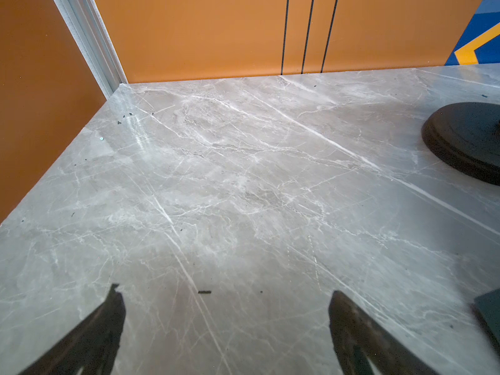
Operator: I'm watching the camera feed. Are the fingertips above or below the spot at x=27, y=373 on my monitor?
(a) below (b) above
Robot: (b) above
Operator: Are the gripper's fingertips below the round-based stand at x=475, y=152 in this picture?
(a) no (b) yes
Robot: (b) yes
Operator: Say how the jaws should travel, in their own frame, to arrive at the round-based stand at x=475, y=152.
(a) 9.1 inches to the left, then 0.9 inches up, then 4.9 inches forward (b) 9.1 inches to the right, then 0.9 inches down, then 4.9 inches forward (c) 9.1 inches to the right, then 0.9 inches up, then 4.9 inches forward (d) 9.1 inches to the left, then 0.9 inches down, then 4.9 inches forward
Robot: (c) 9.1 inches to the right, then 0.9 inches up, then 4.9 inches forward
